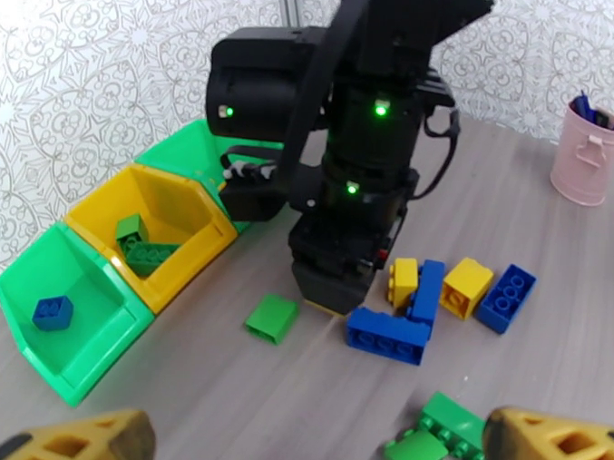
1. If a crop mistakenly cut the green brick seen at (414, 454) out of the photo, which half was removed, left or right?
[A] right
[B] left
A
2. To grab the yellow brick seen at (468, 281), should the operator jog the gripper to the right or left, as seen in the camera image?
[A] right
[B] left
A
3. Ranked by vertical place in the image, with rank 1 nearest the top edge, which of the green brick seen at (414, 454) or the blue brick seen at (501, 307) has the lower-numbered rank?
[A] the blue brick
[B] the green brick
A
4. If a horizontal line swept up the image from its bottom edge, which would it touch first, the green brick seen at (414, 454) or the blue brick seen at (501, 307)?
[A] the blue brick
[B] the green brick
B
